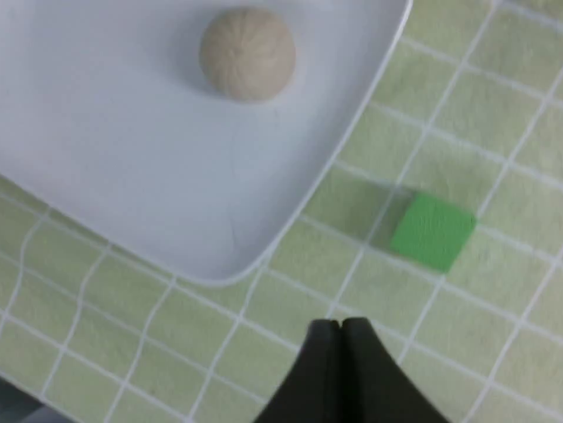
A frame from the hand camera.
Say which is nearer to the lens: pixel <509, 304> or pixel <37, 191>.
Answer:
Looking at pixel <509, 304> and pixel <37, 191>, what sits nearer the lens is pixel <509, 304>.
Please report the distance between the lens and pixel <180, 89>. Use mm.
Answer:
The z-distance from the camera to pixel <180, 89> is 326 millimeters.
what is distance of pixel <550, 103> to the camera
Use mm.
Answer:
The z-distance from the camera to pixel <550, 103> is 285 millimeters.
